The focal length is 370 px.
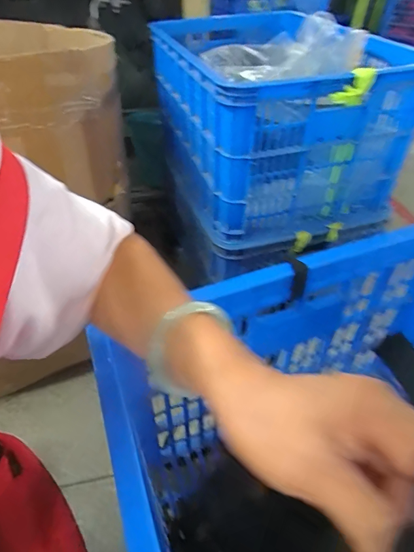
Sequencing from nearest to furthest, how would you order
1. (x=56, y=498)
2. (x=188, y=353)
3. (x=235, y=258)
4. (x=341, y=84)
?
(x=188, y=353), (x=56, y=498), (x=341, y=84), (x=235, y=258)

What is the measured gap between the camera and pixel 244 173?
2.099 ft

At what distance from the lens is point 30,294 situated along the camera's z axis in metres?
0.247

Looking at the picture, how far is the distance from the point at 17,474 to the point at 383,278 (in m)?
0.564

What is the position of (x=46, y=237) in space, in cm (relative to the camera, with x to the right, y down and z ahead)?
(-11.4, -2.8, 25.6)

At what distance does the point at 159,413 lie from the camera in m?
0.603

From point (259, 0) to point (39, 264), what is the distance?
63.12 inches

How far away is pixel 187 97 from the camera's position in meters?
0.747

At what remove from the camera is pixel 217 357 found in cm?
23.2

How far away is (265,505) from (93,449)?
34.0cm

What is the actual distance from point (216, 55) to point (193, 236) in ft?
1.301

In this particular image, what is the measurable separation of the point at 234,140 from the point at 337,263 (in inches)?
10.13

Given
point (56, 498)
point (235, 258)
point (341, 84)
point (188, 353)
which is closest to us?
point (188, 353)

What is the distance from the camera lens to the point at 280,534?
63.0 cm

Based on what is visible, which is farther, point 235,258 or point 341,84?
point 235,258

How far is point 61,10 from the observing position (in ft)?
3.145

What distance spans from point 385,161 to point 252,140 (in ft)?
0.950

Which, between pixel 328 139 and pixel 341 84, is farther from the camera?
pixel 328 139

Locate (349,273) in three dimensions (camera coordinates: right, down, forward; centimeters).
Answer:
(21.5, -0.5, 57.6)

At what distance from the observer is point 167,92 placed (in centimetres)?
88.6

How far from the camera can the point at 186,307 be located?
11.31 inches

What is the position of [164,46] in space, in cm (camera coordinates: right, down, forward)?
(-9.5, -51.6, 79.4)
